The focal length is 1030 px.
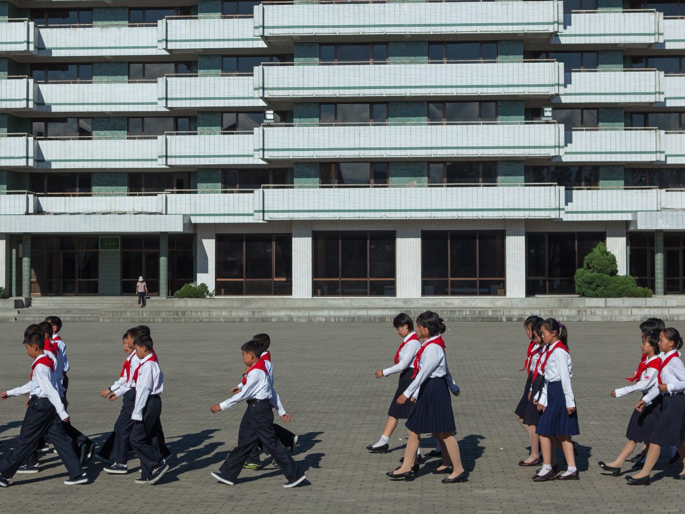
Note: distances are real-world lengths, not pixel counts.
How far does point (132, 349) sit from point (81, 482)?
5.21ft

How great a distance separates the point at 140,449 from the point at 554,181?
40.9 meters

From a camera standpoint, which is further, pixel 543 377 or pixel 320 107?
pixel 320 107

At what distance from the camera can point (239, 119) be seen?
50808mm

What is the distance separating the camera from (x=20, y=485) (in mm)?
11530

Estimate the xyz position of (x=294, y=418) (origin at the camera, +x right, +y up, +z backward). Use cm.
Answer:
(-74, -249, -1593)

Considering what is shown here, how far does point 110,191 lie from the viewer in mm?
52252

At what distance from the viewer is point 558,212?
47.3 m

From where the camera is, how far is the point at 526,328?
506 inches

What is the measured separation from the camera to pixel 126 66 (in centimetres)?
5204

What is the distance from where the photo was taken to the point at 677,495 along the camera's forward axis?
1110 centimetres

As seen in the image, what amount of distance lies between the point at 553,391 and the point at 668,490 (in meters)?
1.58

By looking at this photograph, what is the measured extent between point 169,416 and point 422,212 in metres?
31.4

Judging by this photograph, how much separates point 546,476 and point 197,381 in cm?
1034

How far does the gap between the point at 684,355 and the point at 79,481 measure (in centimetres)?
1823

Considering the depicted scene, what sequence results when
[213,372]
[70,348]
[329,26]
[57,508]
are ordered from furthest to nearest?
[329,26] > [70,348] > [213,372] > [57,508]

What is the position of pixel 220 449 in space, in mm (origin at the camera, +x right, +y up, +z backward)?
(-1607, -2545, -13637)

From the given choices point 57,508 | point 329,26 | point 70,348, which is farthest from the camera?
point 329,26

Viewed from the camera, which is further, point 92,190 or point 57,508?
point 92,190

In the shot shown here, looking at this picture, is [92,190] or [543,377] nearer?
[543,377]

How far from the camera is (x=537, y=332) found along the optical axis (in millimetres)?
12123

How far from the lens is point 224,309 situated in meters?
42.2

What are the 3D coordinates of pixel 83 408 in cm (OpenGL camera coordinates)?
(-428, -250, -1691)
